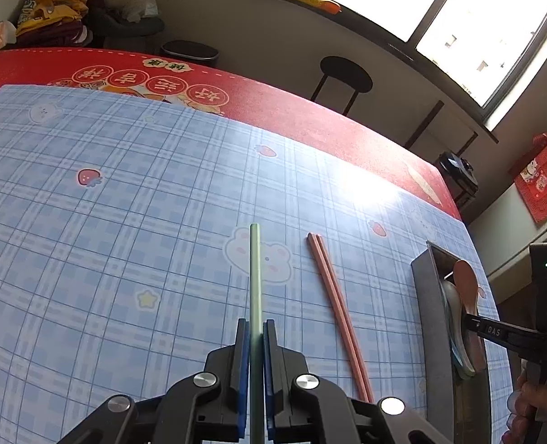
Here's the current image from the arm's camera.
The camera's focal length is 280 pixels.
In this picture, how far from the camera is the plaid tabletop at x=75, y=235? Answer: 19.2 cm
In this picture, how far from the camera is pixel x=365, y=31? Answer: 106.9 cm
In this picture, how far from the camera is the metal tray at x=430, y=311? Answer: 27.6 cm
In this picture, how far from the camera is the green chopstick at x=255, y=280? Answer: 13.4 cm
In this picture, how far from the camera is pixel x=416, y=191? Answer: 50.7 cm
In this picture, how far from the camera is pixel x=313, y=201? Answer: 33.9 cm
